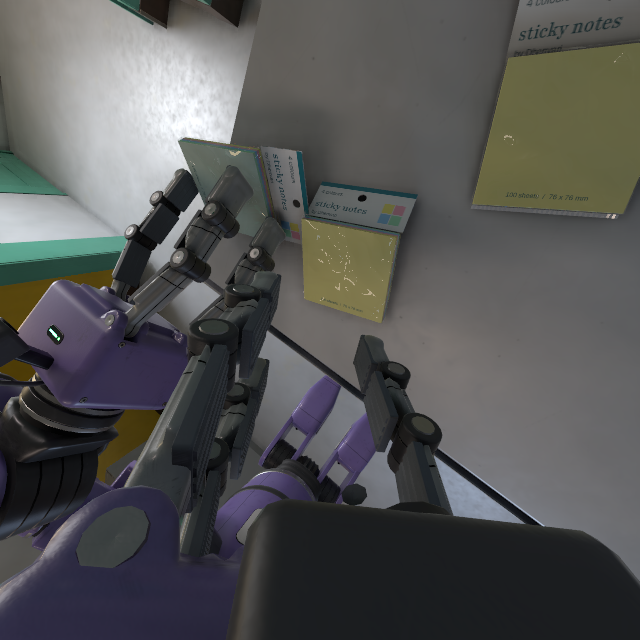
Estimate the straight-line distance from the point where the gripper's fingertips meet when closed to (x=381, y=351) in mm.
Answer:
36

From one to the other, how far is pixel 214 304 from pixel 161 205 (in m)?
0.10

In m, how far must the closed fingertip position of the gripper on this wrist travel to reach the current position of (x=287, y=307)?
0.15

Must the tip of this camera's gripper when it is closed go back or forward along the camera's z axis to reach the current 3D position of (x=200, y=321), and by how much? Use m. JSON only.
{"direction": "back", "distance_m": 0.062}

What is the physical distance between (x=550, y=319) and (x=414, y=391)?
0.381ft

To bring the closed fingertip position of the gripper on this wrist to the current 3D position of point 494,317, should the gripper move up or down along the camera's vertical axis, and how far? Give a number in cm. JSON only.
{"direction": "up", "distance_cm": 2.3}

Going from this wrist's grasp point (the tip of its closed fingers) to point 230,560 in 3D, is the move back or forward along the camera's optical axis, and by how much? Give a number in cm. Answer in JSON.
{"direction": "back", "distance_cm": 11.1}

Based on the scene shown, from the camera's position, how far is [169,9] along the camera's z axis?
1.50 m

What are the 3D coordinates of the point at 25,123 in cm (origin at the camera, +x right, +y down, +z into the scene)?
(-244.8, -163.3, 240.4)

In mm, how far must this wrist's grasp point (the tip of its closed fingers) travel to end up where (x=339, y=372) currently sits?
145

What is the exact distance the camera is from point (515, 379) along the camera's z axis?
22.0 cm

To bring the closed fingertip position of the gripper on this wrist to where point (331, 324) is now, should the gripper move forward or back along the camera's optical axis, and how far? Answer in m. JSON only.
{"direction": "forward", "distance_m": 0.127}

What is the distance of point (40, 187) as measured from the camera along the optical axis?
2.38m

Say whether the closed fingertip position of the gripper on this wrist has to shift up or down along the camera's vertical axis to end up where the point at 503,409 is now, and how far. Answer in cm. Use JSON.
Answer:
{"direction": "down", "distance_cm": 5.0}

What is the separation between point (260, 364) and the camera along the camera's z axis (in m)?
0.17

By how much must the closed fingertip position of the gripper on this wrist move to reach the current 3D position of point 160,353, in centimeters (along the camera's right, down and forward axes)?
(-11.1, 0.2, 5.3)

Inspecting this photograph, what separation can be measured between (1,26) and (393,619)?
12.785 feet

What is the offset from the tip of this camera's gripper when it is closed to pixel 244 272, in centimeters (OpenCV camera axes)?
(-5.8, -5.9, 7.8)

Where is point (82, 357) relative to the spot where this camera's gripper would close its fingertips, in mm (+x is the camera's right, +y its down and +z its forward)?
(-140, 1, 21)

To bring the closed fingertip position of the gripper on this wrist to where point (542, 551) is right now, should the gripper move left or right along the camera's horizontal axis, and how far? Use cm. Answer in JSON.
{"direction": "right", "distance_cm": 2.0}
